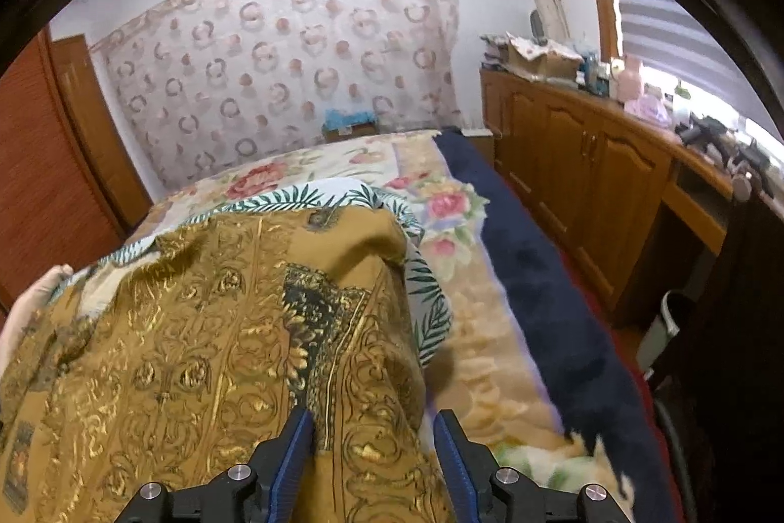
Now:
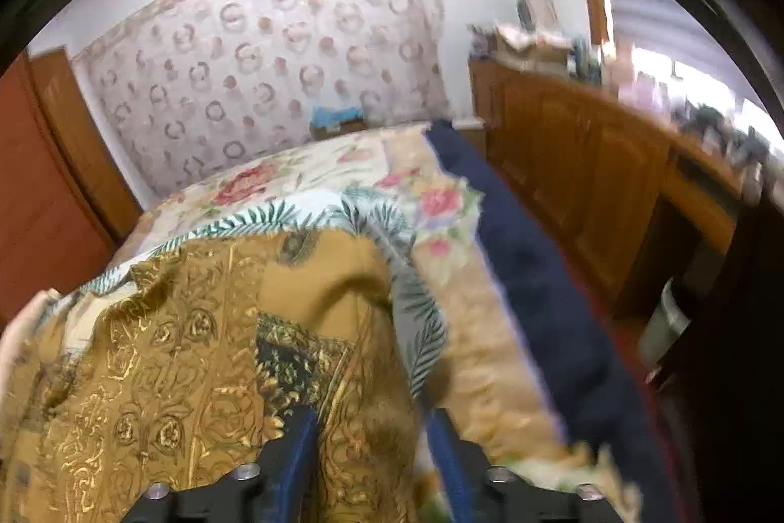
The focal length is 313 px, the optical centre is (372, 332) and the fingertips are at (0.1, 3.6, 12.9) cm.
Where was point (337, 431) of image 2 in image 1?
[360, 354]
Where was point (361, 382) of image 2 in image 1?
[378, 321]
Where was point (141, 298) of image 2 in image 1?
[169, 261]
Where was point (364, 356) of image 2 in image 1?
[380, 300]
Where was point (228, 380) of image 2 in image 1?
[255, 322]
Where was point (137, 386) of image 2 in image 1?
[161, 337]
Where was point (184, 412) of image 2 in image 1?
[211, 353]
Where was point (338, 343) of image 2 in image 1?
[357, 290]
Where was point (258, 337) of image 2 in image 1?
[286, 283]
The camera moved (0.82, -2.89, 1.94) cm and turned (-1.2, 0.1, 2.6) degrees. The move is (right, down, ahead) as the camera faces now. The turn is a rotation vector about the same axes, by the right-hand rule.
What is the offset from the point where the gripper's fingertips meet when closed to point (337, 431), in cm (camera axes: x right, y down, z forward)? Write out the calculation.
Same point in image 1: (360, 354)
Lens distortion: small
Corrected for the turn = (360, 354) rotated by (1.2, -0.1, -2.6) degrees = (360, 348)
Shift in y = 348 − 431 = -83 px
Pixels from centre = 348 − 332 = 16 px
Depth = (focal length × move down − pixels from centre × move ahead) / shift = (313 × (-2.89) − 16 × 1.94) / (-83) = (-904.57 − 31.04) / (-83) = -935.61 / (-83) = 11.3 cm
Right of the camera = (x − centre x) × depth / focal length = (337 − 372) × 11.3 / 313 = -1.3 cm
Down from the camera = (y − centre y) × depth / focal length = (431 − 332) × 11.3 / 313 = 3.6 cm
From the fingertips = (right, down, depth) − fingertips = (-1.3, 3.6, 11.3) − (0.1, 3.6, 12.9) = (-1.4, 0.0, -1.6) cm
Between the fingers? yes
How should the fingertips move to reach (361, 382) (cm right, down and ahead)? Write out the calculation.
Same point in image 1: (378, 321)
Lens distortion: small
Corrected for the turn = (378, 321) rotated by (1.2, -0.1, -2.6) degrees = (377, 314)
Shift in y = 314 − 382 = -68 px
Pixels from centre = 314 − 332 = -18 px
Depth = (focal length × move down − pixels from centre × move ahead) / shift = (313 × (-2.89) − (-18) × 1.94) / (-68) = (-904.57 − (-34.92)) / (-68) = -869.65 / (-68) = 12.8 cm
Right of the camera = (x − centre x) × depth / focal length = (361 − 372) × 12.8 / 313 = -0.4 cm
Down from the camera = (y − centre y) × depth / focal length = (382 − 332) × 12.8 / 313 = 2.0 cm
From the fingertips = (right, down, depth) − fingertips = (-0.4, 2.0, 12.8) − (0.1, 3.6, 12.9) = (-0.5, -1.6, -0.1) cm
Between the fingers? maybe
